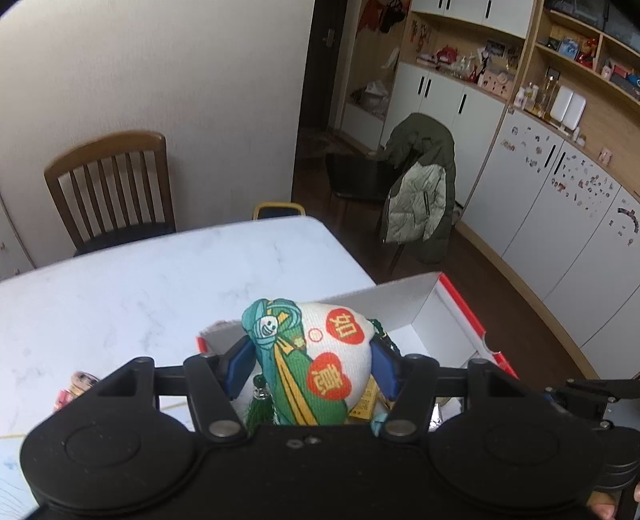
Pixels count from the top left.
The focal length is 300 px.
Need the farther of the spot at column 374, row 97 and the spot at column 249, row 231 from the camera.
The spot at column 374, row 97
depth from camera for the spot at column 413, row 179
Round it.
114 centimeters
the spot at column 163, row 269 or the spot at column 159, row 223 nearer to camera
The spot at column 163, row 269
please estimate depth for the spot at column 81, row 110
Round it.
65 centimeters
